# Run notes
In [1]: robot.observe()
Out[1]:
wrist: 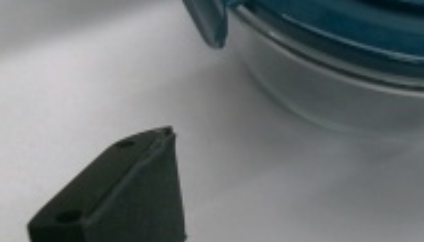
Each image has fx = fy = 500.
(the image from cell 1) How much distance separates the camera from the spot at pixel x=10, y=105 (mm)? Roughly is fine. 202 millimeters
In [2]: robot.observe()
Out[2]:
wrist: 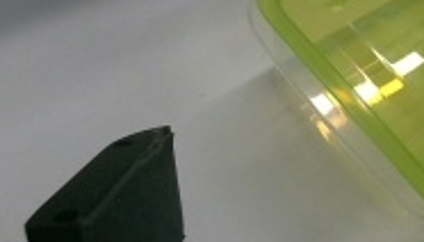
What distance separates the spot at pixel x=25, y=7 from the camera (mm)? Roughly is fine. 208 millimeters
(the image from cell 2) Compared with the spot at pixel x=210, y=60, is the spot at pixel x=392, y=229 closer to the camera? yes
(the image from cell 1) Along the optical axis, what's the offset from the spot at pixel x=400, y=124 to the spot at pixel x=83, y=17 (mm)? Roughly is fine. 43 millimeters
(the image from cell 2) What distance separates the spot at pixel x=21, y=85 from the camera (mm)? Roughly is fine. 192 millimeters
